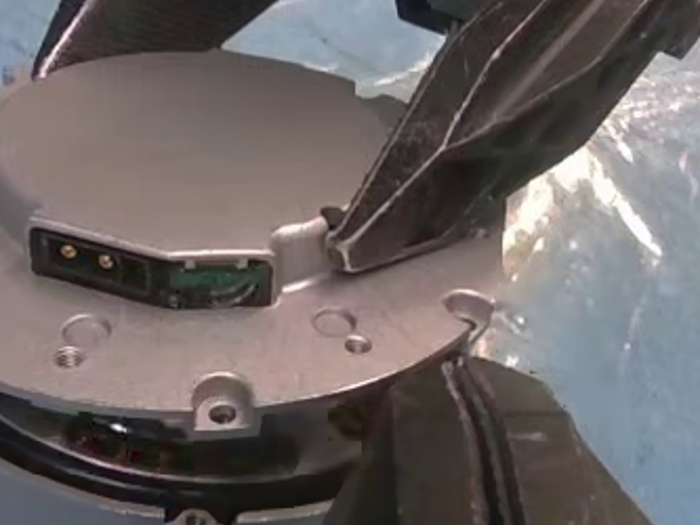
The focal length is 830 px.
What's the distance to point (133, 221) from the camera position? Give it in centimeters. 9.2 cm
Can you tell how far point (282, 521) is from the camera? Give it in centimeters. 9.4 cm
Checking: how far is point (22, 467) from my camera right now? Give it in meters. 0.090 m
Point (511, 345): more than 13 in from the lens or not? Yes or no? no
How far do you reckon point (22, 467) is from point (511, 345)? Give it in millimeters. 121 mm
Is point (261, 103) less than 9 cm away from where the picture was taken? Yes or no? no
